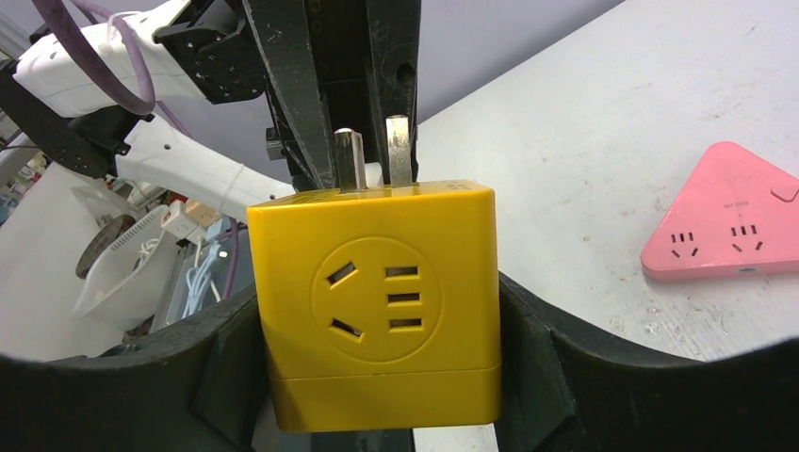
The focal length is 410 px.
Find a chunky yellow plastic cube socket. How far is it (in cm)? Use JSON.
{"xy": [375, 256], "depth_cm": 9.3}
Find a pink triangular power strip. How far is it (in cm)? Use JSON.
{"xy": [725, 234], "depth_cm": 33.4}
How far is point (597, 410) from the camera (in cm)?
6.1
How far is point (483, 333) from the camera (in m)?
0.095
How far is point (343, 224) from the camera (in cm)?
9.3
